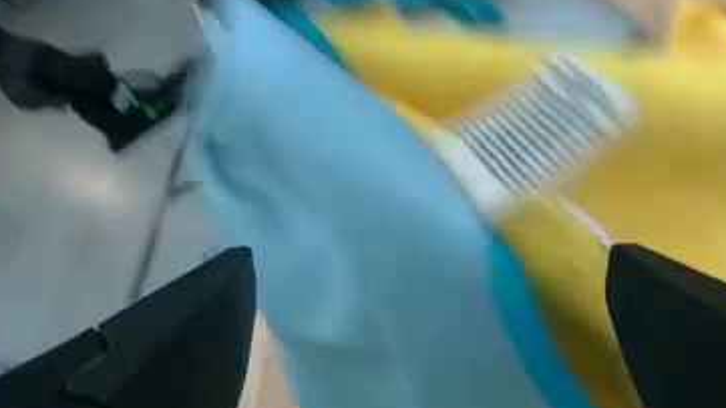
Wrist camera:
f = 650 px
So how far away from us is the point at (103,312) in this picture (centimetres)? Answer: 246.5 cm
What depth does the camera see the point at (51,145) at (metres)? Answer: 4.050 m
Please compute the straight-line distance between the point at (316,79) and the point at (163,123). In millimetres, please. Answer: 686 mm
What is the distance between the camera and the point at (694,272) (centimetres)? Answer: 9.3 cm
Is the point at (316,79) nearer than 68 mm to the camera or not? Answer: no
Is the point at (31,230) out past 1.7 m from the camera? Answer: yes
